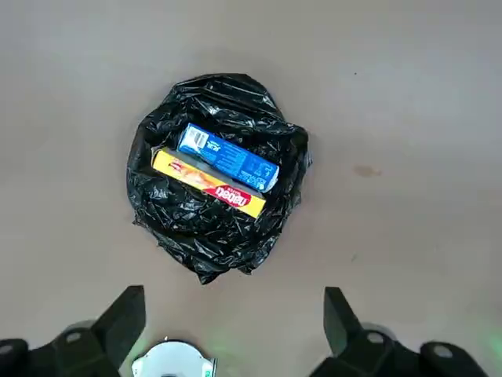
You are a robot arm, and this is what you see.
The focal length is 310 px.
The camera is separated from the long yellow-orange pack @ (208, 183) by fifty-one centimetres.
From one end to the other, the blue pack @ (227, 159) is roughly eighteen centimetres.
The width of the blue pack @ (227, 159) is five centimetres.
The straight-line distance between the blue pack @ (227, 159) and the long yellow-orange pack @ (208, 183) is six centimetres.
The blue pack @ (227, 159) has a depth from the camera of fifty-three centimetres.
